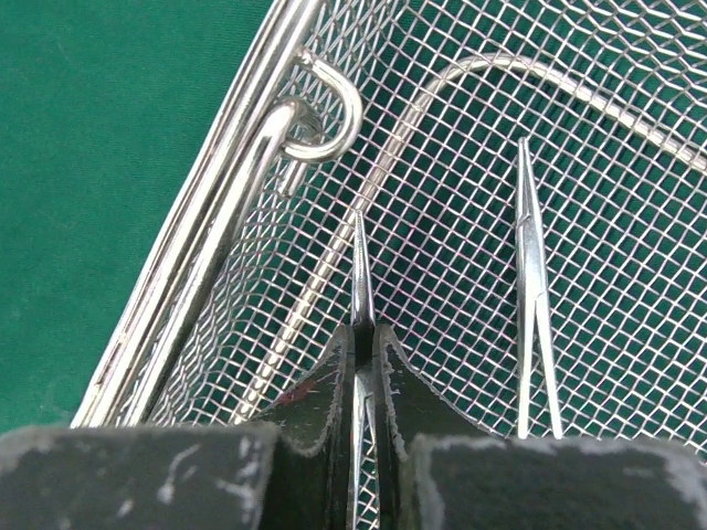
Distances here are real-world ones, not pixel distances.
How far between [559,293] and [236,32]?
0.13 metres

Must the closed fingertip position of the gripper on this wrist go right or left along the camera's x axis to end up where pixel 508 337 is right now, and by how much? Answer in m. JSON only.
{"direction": "right", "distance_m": 0.045}

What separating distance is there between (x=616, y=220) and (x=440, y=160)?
57 millimetres

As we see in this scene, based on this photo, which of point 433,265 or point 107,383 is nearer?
point 107,383

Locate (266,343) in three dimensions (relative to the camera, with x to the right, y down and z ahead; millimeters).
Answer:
(-28, 26, 160)

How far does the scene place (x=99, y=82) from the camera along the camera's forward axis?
15.2 centimetres

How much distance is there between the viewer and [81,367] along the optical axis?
0.550 feet

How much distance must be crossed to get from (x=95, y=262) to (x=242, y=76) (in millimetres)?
109

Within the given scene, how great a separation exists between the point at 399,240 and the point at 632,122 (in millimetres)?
77

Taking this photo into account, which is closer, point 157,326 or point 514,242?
point 157,326

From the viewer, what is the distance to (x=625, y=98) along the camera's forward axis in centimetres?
13.4

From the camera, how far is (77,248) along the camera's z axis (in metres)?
0.16

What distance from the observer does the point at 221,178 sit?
83mm

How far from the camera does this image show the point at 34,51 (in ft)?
0.50

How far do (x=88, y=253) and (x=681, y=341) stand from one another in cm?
19.3

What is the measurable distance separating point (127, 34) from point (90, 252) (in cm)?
6.9

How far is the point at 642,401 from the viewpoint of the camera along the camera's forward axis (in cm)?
14.8

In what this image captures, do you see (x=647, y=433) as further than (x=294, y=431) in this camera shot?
Yes

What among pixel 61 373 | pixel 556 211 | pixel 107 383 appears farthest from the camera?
pixel 61 373

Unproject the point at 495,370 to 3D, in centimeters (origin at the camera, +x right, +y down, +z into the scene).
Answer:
(4.6, 3.4, 15.1)

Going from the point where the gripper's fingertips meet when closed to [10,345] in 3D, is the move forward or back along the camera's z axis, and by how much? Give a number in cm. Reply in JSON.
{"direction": "forward", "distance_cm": 2.1}

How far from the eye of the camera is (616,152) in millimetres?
136

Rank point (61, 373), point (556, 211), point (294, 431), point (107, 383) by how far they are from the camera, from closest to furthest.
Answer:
1. point (294, 431)
2. point (107, 383)
3. point (556, 211)
4. point (61, 373)

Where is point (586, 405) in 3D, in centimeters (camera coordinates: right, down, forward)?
(7.6, 4.6, 15.0)

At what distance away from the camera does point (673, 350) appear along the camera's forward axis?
5.69 inches

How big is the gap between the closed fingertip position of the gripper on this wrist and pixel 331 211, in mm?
40

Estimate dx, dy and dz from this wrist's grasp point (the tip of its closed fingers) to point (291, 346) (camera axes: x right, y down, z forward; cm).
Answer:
(-2.5, 0.5, 0.8)
